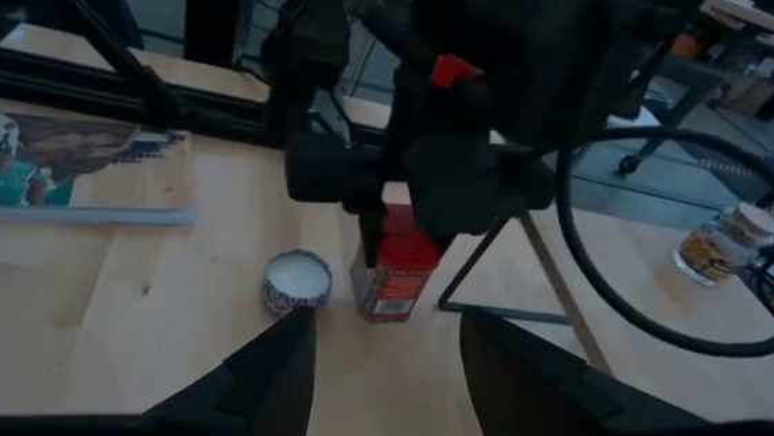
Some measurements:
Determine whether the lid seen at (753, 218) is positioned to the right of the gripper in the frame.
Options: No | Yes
Yes
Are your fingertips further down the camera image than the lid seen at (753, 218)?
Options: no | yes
yes
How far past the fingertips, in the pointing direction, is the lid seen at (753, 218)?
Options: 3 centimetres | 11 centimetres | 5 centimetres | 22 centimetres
22 centimetres
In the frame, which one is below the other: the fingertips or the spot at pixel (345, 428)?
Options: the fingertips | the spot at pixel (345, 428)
the spot at pixel (345, 428)
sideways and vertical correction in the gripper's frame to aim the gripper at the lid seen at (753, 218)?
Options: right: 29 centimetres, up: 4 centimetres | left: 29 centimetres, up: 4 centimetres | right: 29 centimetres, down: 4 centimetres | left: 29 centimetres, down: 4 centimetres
right: 29 centimetres, down: 4 centimetres
